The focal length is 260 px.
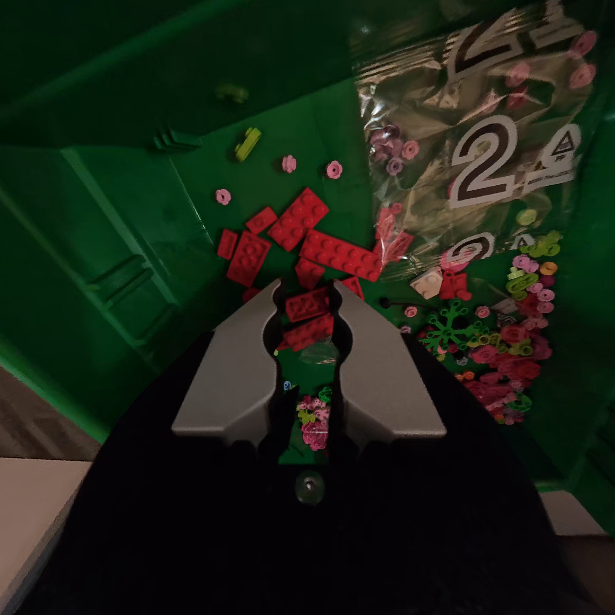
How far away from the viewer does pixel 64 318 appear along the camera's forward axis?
73 mm

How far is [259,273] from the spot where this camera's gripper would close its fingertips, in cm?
3.0

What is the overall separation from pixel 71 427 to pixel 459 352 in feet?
8.05

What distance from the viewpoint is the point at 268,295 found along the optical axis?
115 mm

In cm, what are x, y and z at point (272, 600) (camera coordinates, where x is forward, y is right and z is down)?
(3.7, -0.5, 4.3)

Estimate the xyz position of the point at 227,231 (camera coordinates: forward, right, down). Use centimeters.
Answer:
(14.0, -4.3, -4.1)

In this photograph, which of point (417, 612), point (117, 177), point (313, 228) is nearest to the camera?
point (417, 612)

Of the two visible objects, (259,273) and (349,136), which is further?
(259,273)

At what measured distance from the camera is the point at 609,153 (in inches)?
4.13

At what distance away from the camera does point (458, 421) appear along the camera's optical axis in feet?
0.21

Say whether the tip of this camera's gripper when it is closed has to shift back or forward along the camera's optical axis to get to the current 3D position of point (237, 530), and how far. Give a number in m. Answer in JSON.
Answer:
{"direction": "back", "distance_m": 0.108}

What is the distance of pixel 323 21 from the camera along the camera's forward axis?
6.3cm

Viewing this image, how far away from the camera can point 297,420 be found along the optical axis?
225 millimetres

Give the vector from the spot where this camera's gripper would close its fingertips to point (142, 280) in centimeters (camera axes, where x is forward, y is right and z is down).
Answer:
(-5.3, -6.4, 0.5)

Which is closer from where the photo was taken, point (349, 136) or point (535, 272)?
point (349, 136)

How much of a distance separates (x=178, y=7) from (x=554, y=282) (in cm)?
19.8

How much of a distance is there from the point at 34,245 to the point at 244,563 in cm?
9.1

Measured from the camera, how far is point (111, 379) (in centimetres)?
8.3

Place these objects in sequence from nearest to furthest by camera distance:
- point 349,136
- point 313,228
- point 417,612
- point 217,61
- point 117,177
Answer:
point 417,612, point 217,61, point 117,177, point 349,136, point 313,228

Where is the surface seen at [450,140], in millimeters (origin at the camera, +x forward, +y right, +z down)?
(108, 60, -70)

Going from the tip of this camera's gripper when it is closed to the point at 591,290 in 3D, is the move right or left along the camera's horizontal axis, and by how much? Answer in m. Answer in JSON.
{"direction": "right", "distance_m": 0.142}

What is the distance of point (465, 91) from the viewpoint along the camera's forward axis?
0.10 meters

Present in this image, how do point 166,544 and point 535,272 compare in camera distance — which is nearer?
point 166,544

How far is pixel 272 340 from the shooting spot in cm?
10.3

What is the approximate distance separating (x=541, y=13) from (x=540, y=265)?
0.359 ft

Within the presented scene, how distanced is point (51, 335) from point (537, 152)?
0.584 ft

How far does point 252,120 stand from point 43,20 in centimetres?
8.8
